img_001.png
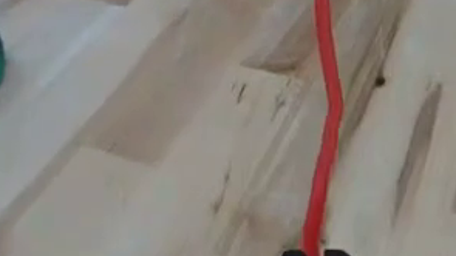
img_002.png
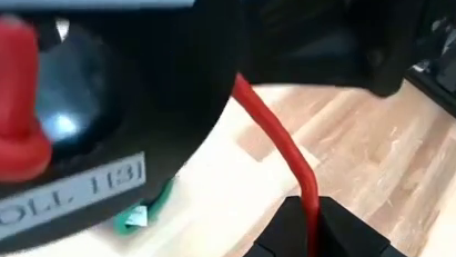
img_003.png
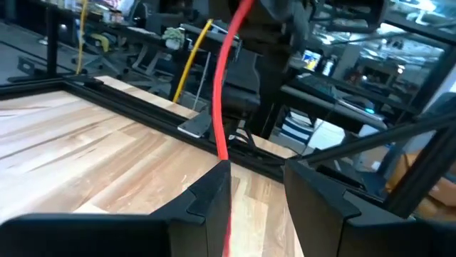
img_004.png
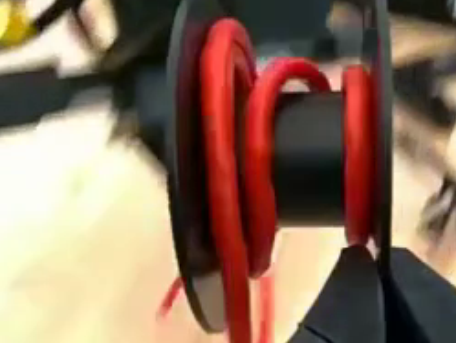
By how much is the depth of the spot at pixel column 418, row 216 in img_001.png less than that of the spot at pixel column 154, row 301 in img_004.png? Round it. 13 cm
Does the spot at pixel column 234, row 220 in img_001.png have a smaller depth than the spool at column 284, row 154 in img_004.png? no
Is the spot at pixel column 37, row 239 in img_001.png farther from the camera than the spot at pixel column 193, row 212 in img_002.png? no
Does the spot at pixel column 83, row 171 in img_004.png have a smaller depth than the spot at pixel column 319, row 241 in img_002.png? no
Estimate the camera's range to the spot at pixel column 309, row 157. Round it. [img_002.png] 35 cm
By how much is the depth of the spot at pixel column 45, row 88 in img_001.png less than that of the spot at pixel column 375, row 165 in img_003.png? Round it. 117 cm
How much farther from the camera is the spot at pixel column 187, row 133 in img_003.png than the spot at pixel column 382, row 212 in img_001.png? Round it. 26 cm
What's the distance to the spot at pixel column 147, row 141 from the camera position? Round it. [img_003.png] 43 cm
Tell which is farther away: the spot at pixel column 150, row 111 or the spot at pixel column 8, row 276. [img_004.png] the spot at pixel column 8, row 276
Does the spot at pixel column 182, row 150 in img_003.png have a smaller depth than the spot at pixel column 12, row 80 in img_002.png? no
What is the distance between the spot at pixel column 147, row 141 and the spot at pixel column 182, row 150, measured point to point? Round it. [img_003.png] 7 cm
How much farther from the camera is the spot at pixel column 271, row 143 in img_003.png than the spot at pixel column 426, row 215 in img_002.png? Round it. 26 cm
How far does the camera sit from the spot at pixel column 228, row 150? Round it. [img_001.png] 24 cm
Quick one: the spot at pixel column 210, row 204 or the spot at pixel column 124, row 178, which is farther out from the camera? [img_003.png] the spot at pixel column 124, row 178
